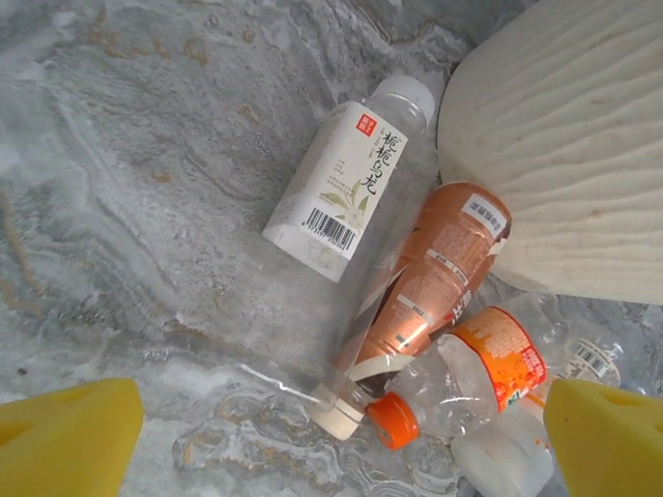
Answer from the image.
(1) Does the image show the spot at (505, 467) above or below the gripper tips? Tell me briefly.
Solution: In the image, the spot at (505, 467) is below the gripper tips.
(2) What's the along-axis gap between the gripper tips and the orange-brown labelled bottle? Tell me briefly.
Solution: 5.0 inches or so.
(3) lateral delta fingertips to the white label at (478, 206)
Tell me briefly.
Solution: For the white label at (478, 206): 3.1 inches to the right.
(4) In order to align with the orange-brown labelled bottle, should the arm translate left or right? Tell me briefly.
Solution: right
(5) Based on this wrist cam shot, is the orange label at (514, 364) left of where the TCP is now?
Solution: no
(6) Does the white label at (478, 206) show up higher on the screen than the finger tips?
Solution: Yes.
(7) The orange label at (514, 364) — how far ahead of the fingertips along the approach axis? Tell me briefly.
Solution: The orange label at (514, 364): 5.1 inches.
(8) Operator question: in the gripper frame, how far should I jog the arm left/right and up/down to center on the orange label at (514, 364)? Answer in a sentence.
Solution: Move the gripper 4.3 inches to the right and 4.1 inches down.
